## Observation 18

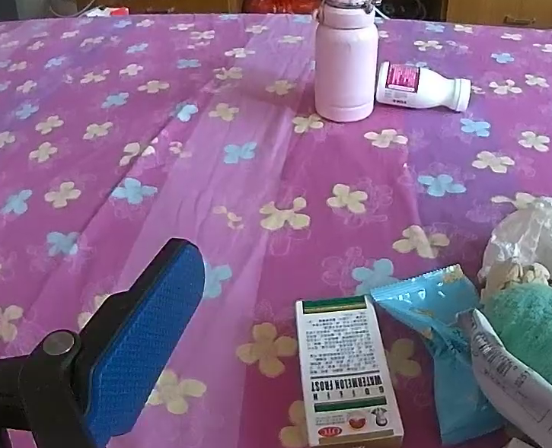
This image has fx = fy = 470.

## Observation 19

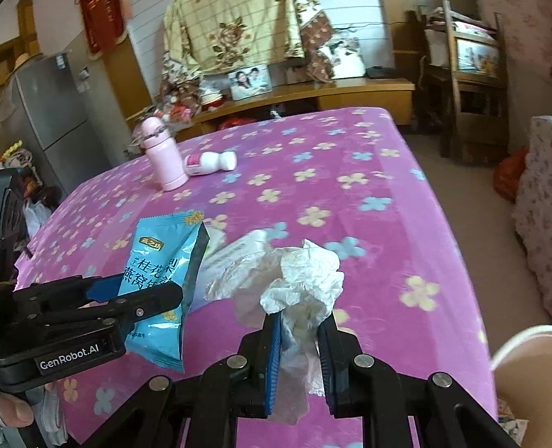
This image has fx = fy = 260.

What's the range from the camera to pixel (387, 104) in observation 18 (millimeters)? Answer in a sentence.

The depth at pixel (387, 104) in observation 18 is 534 mm.

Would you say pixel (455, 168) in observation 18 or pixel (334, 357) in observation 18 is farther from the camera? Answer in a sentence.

Of pixel (455, 168) in observation 18 and pixel (334, 357) in observation 18, the more remote from the camera is pixel (455, 168) in observation 18.

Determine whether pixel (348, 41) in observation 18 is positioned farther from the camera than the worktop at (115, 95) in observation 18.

No

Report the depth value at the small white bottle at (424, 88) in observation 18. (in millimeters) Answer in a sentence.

The estimated depth of the small white bottle at (424, 88) in observation 18 from the camera is 494 mm.

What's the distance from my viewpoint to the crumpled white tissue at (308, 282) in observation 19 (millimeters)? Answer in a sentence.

The distance from the camera to the crumpled white tissue at (308, 282) in observation 19 comes out to 113 mm.

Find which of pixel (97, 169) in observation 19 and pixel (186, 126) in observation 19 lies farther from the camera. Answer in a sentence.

Of pixel (97, 169) in observation 19 and pixel (186, 126) in observation 19, the camera is farther from pixel (97, 169) in observation 19.

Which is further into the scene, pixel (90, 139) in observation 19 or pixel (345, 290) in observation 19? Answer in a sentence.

Of pixel (90, 139) in observation 19 and pixel (345, 290) in observation 19, the more distant from the viewpoint is pixel (90, 139) in observation 19.

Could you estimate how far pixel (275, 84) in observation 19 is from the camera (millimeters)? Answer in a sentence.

The distance from the camera to pixel (275, 84) in observation 19 comes out to 1527 mm.

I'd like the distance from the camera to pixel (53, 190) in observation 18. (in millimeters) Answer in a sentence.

Looking through the camera, pixel (53, 190) in observation 18 is about 453 mm away.

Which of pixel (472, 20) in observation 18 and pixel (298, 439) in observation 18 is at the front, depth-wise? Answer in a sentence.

Depth-wise, of pixel (472, 20) in observation 18 and pixel (298, 439) in observation 18, the nearer is pixel (298, 439) in observation 18.

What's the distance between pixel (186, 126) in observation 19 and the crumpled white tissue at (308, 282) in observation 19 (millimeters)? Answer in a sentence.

The real-world distance between pixel (186, 126) in observation 19 and the crumpled white tissue at (308, 282) in observation 19 is approximately 1560 mm.

